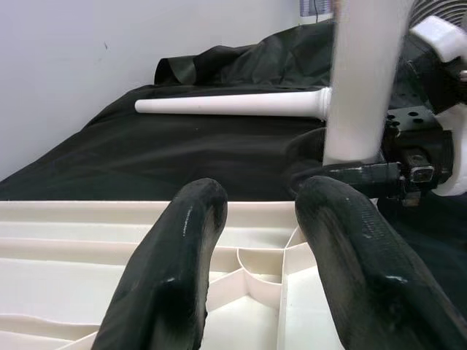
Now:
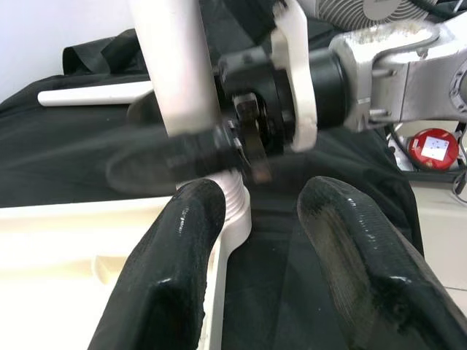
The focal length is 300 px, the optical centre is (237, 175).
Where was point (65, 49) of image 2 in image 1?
[160, 60]
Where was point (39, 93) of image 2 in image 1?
[136, 101]
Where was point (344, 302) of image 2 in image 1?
on the gripper
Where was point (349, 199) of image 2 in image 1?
on the gripper
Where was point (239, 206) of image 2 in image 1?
hidden
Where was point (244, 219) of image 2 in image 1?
hidden
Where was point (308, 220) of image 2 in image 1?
on the gripper
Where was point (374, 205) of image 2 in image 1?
on the gripper
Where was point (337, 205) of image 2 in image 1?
on the gripper
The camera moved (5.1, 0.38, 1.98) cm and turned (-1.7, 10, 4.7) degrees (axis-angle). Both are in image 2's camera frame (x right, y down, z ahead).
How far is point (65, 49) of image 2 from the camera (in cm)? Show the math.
In image 1: (160, 60)
Lens distortion: small
With the camera's turn undone = (160, 60) rotated by (1.7, -10, -4.7) degrees = (89, 51)
Disparity in x = 89 - 65 = 24 px
Pixels from centre = 89 - 237 = -148 px
Depth = (focal length · move right - pixels from centre · move ahead) / disparity = (300 · 5.1 - (-148) · 1.98) / 24 = (1530 - (-293.04)) / 24 = 1823.04 / 24 = 76.0 cm
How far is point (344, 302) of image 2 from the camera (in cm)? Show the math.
In image 1: it moves with the camera, so can't triangulate
Depth ≈ 6.9 cm
